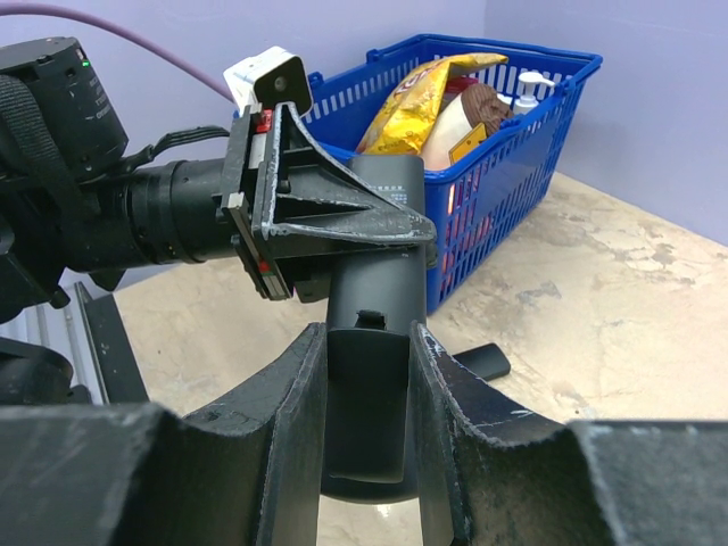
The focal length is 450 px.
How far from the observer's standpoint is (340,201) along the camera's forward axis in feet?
0.74

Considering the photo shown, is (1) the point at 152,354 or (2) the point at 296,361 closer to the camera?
(2) the point at 296,361

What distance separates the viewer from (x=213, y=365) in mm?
494

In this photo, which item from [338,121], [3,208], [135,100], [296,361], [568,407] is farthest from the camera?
[338,121]

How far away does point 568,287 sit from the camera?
0.55 meters

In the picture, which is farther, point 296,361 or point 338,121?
point 338,121

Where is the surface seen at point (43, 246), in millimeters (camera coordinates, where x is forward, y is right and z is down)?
(240, -178, -18)

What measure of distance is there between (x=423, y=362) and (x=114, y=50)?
556 mm

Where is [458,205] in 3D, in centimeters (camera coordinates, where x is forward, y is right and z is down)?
(42.5, 8.1, -7.1)

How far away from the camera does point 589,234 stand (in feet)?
2.05

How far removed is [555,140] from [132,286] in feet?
1.93

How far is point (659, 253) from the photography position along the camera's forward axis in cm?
58.7

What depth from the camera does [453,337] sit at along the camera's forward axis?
501mm

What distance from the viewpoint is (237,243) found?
0.21 m

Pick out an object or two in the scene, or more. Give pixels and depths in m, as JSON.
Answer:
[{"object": "remote", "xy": [375, 287], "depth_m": 0.208}, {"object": "flat black back cover panel", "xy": [366, 411], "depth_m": 0.148}]

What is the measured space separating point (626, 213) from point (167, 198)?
25.39 inches

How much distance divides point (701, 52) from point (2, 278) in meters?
0.71

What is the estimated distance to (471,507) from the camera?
2.9cm
